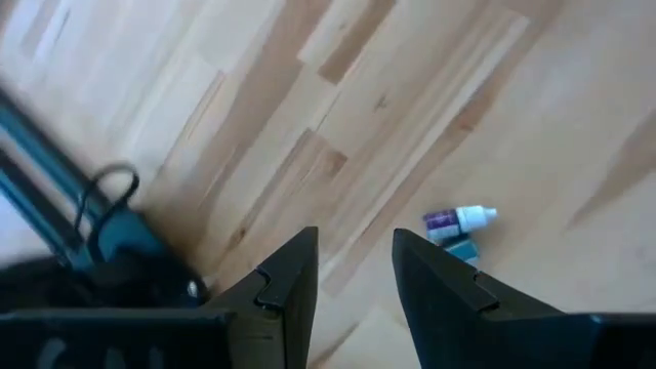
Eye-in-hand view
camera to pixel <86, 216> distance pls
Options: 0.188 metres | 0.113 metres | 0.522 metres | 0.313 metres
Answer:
0.313 metres
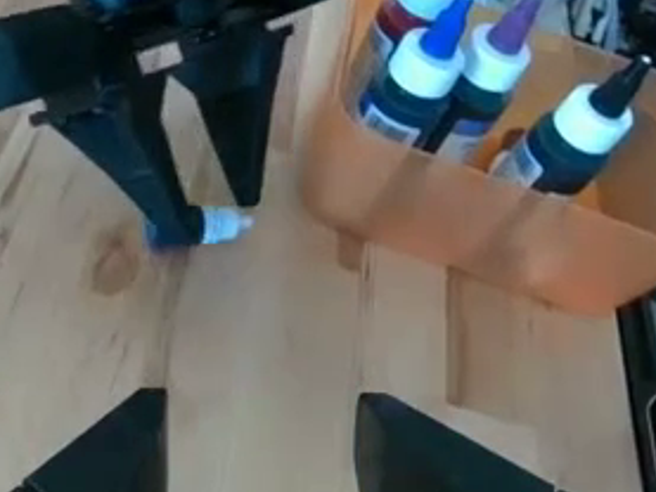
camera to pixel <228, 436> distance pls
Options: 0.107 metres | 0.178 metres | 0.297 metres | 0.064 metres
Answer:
0.297 metres
